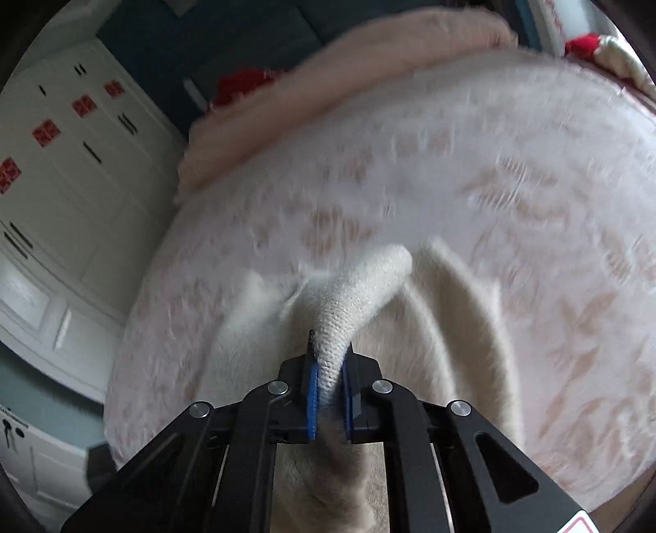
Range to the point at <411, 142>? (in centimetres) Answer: In this image, the depth of the point at <411, 142> is roughly 39.2 cm.
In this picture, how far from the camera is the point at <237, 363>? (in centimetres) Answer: The point at <237, 363> has a depth from the camera of 27.7 cm.
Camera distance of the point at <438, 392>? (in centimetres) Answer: Looking through the camera, the point at <438, 392> is about 15.5 cm away.
